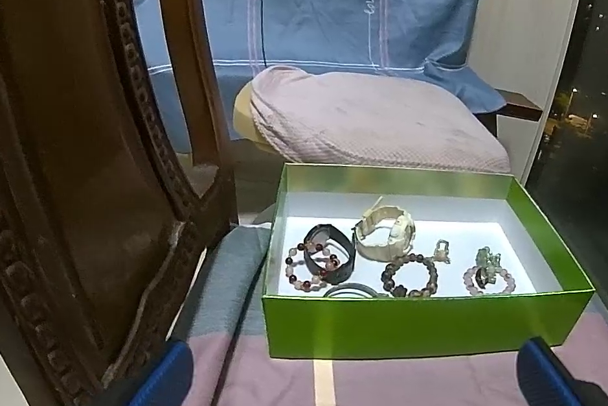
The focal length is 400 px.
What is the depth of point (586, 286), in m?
0.299
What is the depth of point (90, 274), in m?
0.166
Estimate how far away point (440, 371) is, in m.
0.307
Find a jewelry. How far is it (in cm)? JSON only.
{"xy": [397, 263], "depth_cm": 40.7}
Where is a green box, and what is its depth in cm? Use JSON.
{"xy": [455, 322], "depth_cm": 29.1}
